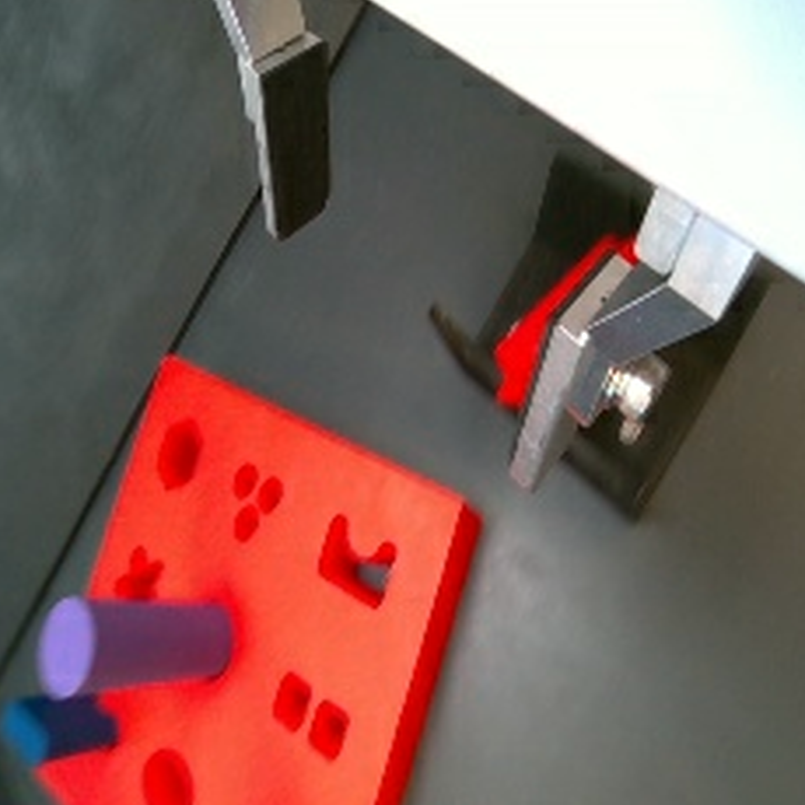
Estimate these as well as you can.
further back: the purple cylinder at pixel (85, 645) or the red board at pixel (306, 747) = red board
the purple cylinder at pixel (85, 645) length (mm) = 99
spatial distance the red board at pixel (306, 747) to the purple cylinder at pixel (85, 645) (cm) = 12
